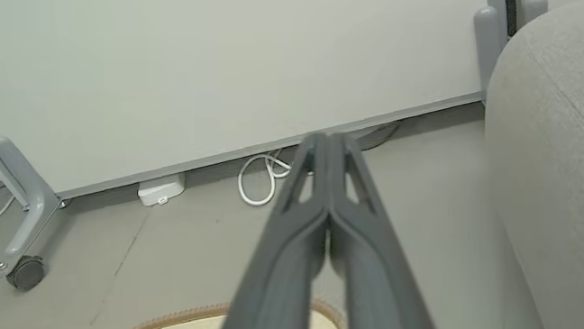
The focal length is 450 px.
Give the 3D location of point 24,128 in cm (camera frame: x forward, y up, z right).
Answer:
(90.5, 7.3, -52.7)

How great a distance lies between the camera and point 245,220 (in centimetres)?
85.9

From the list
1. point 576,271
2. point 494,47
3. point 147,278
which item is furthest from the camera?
point 147,278

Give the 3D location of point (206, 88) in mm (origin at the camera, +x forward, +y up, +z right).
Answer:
(823, 141, -158)

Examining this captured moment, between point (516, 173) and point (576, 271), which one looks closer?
point (576, 271)

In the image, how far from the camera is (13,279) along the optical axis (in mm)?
891

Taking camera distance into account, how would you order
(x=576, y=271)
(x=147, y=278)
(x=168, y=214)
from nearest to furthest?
(x=576, y=271) → (x=147, y=278) → (x=168, y=214)

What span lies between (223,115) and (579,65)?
64.4 cm

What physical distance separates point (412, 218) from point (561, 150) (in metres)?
0.428

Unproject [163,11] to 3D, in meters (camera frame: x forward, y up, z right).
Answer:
(0.735, 0.257, -0.215)

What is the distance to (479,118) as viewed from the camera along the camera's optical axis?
857mm

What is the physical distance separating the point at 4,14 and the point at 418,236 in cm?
78.2

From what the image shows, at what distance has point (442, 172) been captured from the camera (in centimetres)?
78.3

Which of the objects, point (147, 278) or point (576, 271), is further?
point (147, 278)

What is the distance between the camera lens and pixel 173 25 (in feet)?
2.455

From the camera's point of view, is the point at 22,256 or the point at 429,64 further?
the point at 22,256

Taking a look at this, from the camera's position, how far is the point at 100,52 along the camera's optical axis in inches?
31.12

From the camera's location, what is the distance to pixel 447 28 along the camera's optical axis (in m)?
0.719

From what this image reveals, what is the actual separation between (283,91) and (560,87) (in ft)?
1.781

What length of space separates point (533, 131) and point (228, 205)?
65.7 centimetres

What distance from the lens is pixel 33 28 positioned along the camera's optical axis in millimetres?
768

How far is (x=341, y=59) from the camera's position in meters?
0.767

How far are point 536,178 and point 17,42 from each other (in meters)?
0.842
